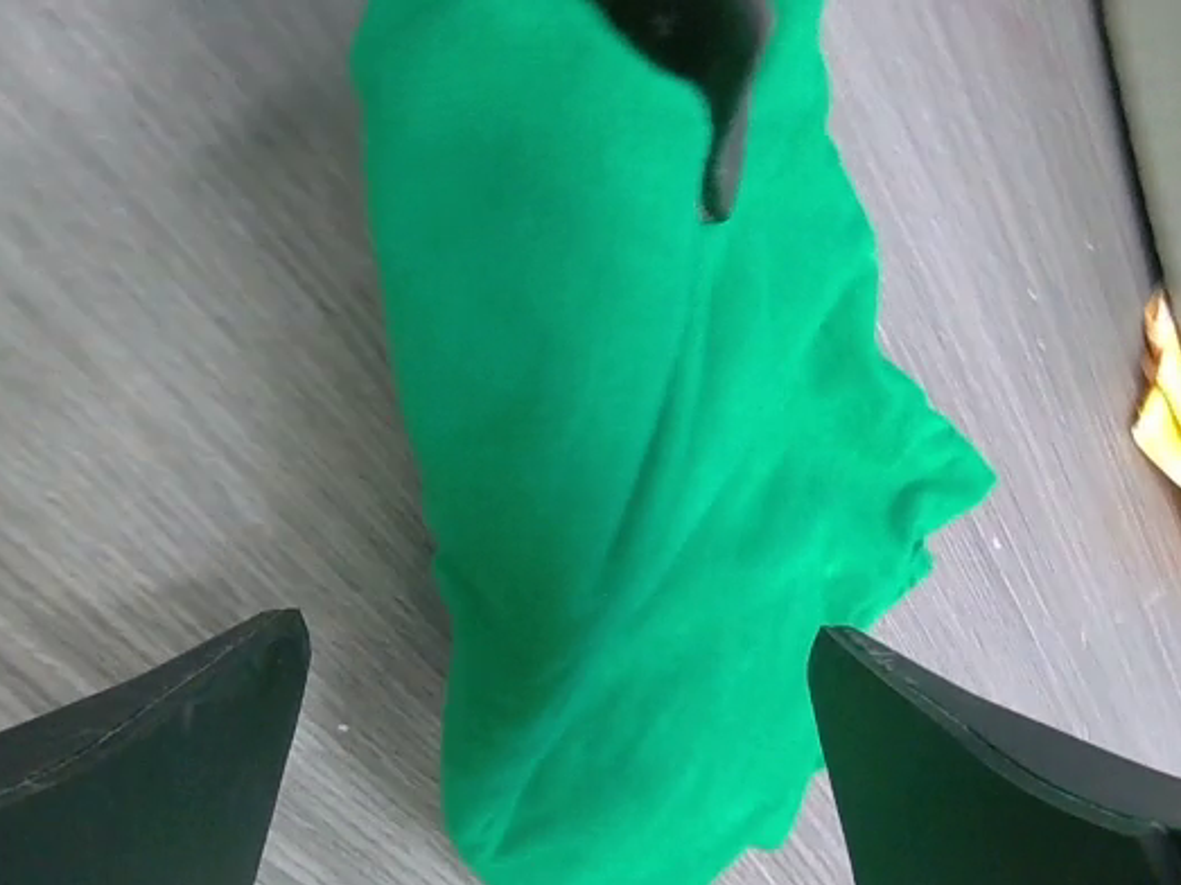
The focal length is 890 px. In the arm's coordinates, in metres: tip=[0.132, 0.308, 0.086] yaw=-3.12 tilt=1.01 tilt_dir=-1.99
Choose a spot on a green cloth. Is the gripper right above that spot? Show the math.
Green cloth: pixel (660, 536)
Going straight down, the gripper lands at: (386, 615)
Error right in the picture ≈ 0.047 m
Error up in the picture ≈ 0.019 m
Picture right, in the arm's axes = (cos(yaw), sin(yaw)) = (cos(-3.12), sin(-3.12)) = (-1.000, -0.022)
Picture up, in the arm's axes = (-sin(yaw), cos(yaw)) = (0.022, -1.000)
Move = error right * picture right + error up * picture up = 0.047 * (-1.000, -0.022) + 0.019 * (0.022, -1.000) = (-0.047, -0.020) m
Target = tip + move = (0.132, 0.308) + (-0.047, -0.020) = (0.085, 0.288) m
Length of the move = sqrt((-0.047)^2 + (-0.020)^2) = 0.051 m
Lined up (within 0.02 m)? 0.051 >= 0.02, so no
